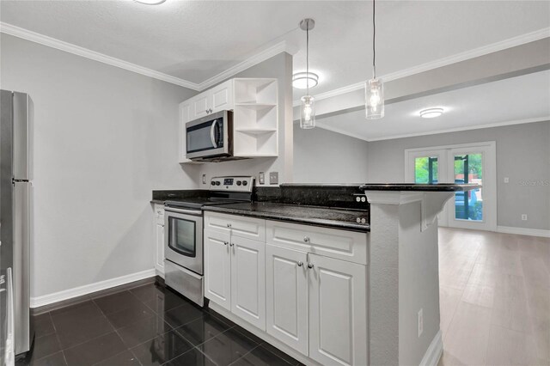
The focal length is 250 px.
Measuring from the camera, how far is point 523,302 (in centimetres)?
235

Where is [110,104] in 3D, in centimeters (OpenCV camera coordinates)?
(-175, -84, 271)

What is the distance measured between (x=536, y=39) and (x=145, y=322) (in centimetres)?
417

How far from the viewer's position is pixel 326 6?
1955 millimetres

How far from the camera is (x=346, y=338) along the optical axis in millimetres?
1311

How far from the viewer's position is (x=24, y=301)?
1.65m

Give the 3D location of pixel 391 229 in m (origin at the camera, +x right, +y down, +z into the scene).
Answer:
(0.53, 0.21, 1.16)

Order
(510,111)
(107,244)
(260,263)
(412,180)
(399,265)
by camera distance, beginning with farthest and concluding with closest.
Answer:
(412,180), (510,111), (107,244), (260,263), (399,265)

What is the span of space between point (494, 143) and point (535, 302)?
481cm

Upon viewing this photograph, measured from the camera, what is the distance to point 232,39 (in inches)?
94.0

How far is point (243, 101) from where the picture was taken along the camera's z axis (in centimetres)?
253

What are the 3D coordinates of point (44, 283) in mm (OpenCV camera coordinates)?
(-2080, 902, 2291)

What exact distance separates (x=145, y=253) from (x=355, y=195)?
246cm

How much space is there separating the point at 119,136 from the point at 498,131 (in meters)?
7.46

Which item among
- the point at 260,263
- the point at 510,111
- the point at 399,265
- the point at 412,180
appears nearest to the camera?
the point at 399,265

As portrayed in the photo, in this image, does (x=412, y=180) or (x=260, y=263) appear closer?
(x=260, y=263)

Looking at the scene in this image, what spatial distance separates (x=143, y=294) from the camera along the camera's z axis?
2568 millimetres

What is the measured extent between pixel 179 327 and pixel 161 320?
208mm

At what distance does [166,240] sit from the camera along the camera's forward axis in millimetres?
2668

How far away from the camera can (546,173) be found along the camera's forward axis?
17.2ft

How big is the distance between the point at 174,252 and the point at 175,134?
1.51m

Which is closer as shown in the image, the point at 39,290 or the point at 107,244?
the point at 39,290

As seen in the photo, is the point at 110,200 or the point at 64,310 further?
the point at 110,200
